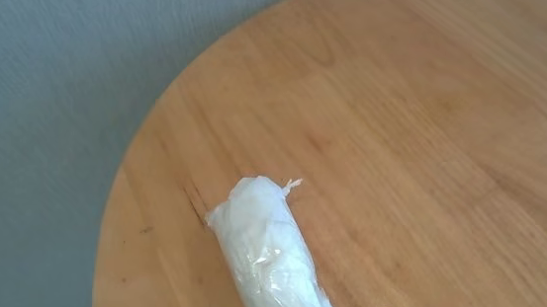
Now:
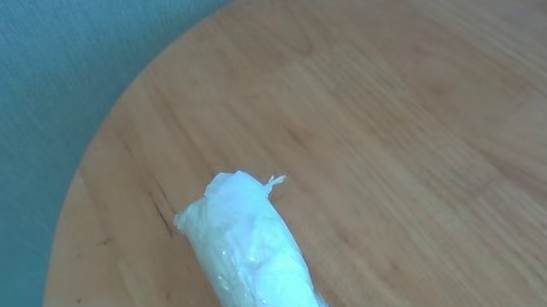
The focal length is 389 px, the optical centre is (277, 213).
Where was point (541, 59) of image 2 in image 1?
[545, 80]
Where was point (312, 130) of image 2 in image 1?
[330, 138]
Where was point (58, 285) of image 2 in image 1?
[106, 266]
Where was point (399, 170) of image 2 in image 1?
[406, 178]
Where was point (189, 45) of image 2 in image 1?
[220, 53]
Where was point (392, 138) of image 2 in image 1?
[402, 149]
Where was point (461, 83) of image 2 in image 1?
[469, 100]
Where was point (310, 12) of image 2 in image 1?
[332, 25]
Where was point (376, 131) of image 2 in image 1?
[388, 142]
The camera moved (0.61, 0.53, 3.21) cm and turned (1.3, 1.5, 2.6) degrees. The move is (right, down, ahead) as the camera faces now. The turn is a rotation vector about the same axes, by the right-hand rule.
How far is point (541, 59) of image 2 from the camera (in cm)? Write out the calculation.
Same point in image 1: (545, 80)
Lens distortion: small
Corrected for the turn = (545, 80) rotated by (-1.3, -1.5, -2.6) degrees = (522, 81)
Parallax in y = 81 - 59 = 22 px
Pixels from centre = 81 - 213 = -132 px
Depth = (focal length * move down - pixels from centre * move ahead) / parallax = (389 * 0.53 - (-132) * 3.21) / 22 = (206.17 - (-423.72)) / 22 = 629.89 / 22 = 28.6 cm
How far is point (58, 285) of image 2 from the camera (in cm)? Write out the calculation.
Same point in image 1: (106, 266)
Lens distortion: small
Corrected for the turn = (106, 266) rotated by (-1.3, -1.5, -2.6) degrees = (96, 284)
Parallax in x = 96 - 58 = 38 px
Pixels from centre = 96 - 277 = -181 px
Depth = (focal length * move right - pixels from centre * move ahead) / parallax = (389 * 0.61 - (-181) * 3.21) / 38 = (237.29 - (-581.01)) / 38 = 818.3 / 38 = 21.5 cm
